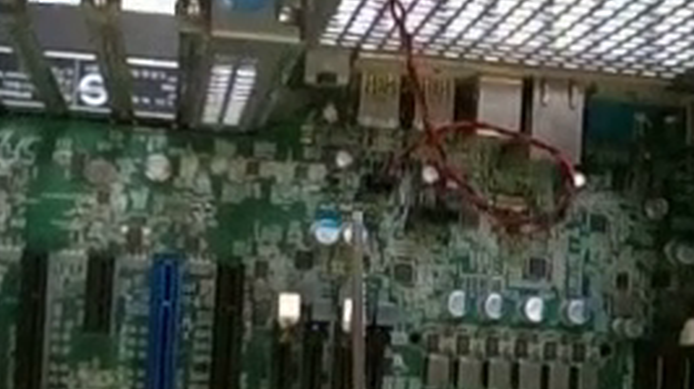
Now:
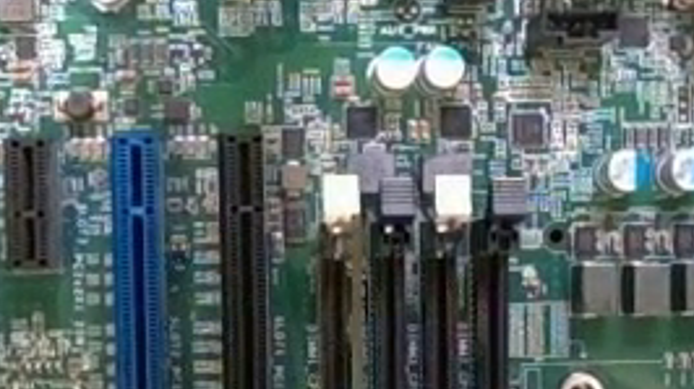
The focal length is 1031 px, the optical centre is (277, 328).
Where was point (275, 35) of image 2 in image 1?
[256, 203]
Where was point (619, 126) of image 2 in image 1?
[458, 275]
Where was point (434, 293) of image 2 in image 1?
[339, 367]
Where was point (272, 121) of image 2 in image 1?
[250, 255]
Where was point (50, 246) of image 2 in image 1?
[110, 320]
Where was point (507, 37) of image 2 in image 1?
[395, 217]
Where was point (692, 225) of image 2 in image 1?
[497, 338]
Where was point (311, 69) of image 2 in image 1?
[276, 225]
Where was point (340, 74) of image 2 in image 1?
[293, 230]
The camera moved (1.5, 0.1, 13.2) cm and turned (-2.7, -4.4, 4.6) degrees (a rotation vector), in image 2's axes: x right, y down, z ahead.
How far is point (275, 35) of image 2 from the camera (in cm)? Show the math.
In image 1: (256, 203)
Lens distortion: small
Corrected for the turn = (256, 203) rotated by (2.7, 4.4, -4.6) degrees = (323, 152)
Shift in y = 152 - 35 = 117 px
Pixels from centre = 152 - 328 = -176 px
Depth = (focal length * move down - pixels from centre * move ahead) / shift = (1031 * 0.1 - (-176) * 13.2) / 117 = (103.1 - (-2323.2)) / 117 = 2426.3 / 117 = 20.7 cm
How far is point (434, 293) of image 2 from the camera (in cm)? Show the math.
In image 1: (339, 367)
Lens distortion: small
Corrected for the turn = (339, 367) rotated by (2.7, 4.4, -4.6) degrees = (420, 310)
Shift in y = 310 - 293 = 17 px
Pixels from centre = 310 - 328 = -18 px
Depth = (focal length * move down - pixels from centre * move ahead) / shift = (1031 * 0.1 - (-18) * 13.2) / 17 = (103.1 - (-237.6)) / 17 = 340.7 / 17 = 20.0 cm
